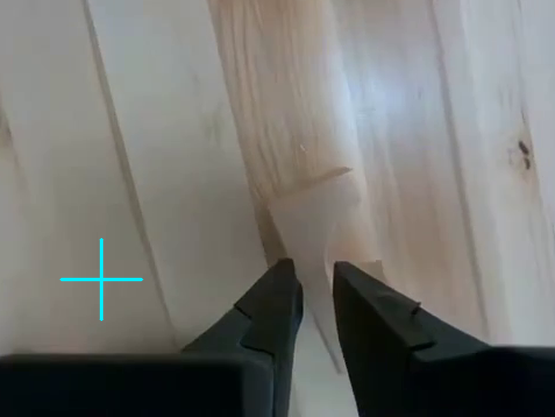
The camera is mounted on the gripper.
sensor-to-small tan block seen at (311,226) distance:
14.4 cm.
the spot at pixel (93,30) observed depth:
14.1 cm.
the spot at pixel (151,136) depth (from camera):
14.4 cm.
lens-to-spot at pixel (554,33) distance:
13.1 cm.
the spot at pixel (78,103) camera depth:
14.5 cm.
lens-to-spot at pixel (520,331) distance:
14.3 cm.
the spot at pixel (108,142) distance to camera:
14.6 cm.
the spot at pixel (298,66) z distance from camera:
13.8 cm.
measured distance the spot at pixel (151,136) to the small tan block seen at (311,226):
7.0 cm.
